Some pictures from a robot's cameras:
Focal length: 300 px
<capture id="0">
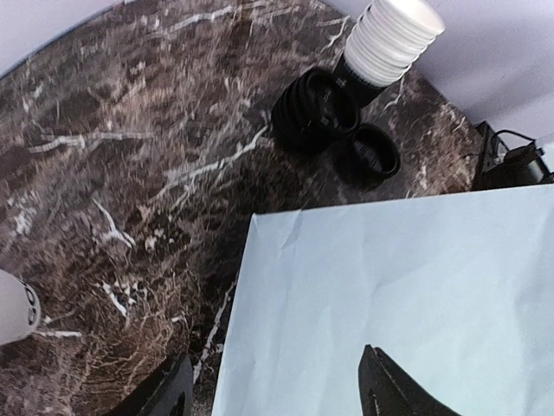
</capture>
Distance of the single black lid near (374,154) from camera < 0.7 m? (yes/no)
Yes.
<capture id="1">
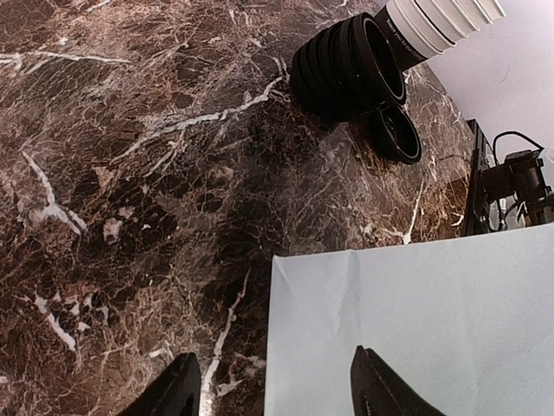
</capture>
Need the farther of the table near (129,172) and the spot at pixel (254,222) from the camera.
That would be the spot at pixel (254,222).
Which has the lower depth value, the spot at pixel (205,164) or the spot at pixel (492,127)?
The spot at pixel (205,164), it seems.
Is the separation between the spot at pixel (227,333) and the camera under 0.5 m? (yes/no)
Yes.
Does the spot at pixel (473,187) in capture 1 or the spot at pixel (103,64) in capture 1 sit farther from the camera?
The spot at pixel (473,187) in capture 1, I'd say.
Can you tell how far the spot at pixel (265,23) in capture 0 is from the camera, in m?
Close to 0.463 m.
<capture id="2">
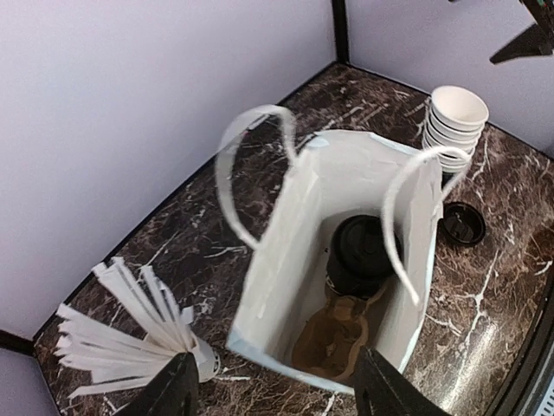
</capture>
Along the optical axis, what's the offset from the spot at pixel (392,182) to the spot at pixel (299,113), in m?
About 0.401 m further away.
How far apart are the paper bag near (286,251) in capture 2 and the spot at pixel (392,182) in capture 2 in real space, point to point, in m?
I get 0.134 m.
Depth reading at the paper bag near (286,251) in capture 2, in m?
Roughly 0.266 m from the viewpoint.
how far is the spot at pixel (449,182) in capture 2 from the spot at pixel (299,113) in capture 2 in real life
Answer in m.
approx 0.397 m
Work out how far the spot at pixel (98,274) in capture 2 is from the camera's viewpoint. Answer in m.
0.280 m.
